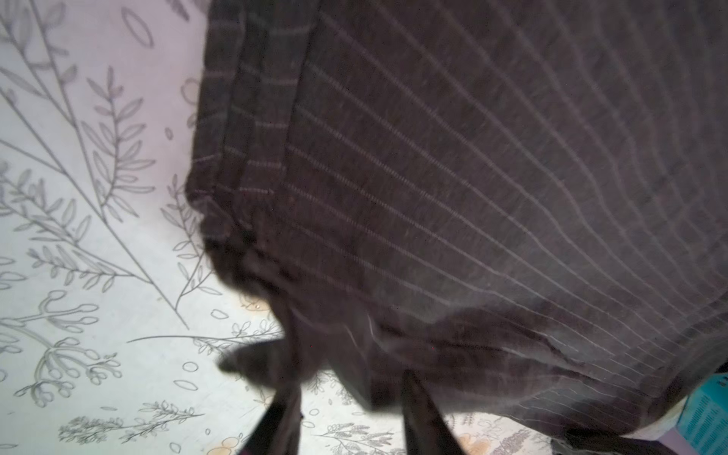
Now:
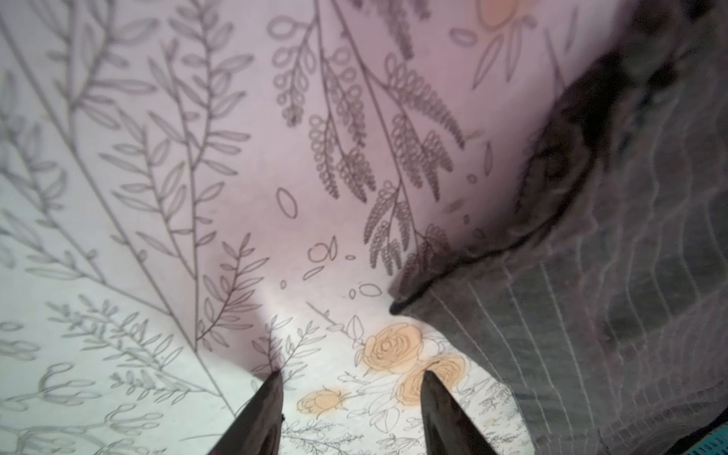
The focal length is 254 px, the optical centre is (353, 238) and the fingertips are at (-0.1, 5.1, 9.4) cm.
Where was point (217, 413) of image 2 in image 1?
[154, 307]
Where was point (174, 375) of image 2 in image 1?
[93, 253]
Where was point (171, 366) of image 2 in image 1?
[87, 241]
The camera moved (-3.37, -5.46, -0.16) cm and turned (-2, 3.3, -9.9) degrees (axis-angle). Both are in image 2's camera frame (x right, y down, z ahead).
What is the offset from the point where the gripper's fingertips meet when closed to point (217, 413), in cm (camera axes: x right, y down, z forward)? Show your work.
In image 1: (154, 307)
Lens distortion: small
With the camera's turn undone = (154, 307) rotated by (2, -3.3, 9.9) degrees = (122, 263)
Shift in y = 263 - 413 = -150 px
Pixels from centre = 263 - 238 = 25 px
Depth = (focal length · move down - pixels from centre · move ahead) / shift = (254 · (-5.46) - 25 · (-0.16)) / (-150) = (-1386.84 - (-4)) / (-150) = -1382.84 / (-150) = 9.2 cm
Right of the camera ≈ -5.0 cm
Down from the camera ≈ 5.9 cm
From the fingertips = (right, down, depth) - fingertips = (-5.0, 5.9, 9.2) - (-0.1, 5.1, 9.4) = (-4.9, 0.8, -0.2) cm
Is that point where the fingertips would close? maybe
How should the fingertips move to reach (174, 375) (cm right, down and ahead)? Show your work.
In image 1: (93, 253)
Lens distortion: small
With the camera's turn undone = (93, 253) rotated by (2, -3.3, 9.9) degrees = (63, 196)
Shift in y = 196 - 375 = -179 px
Pixels from centre = 196 - 238 = -42 px
Depth = (focal length · move down - pixels from centre · move ahead) / shift = (254 · (-5.46) - (-42) · (-0.16)) / (-179) = (-1386.84 - 6.72) / (-179) = -1393.56 / (-179) = 7.8 cm
Right of the camera ≈ -5.5 cm
Down from the camera ≈ 3.9 cm
From the fingertips = (right, down, depth) - fingertips = (-5.5, 3.9, 7.8) - (-0.1, 5.1, 9.4) = (-5.4, -1.2, -1.6) cm
Is that point where the fingertips would close? no
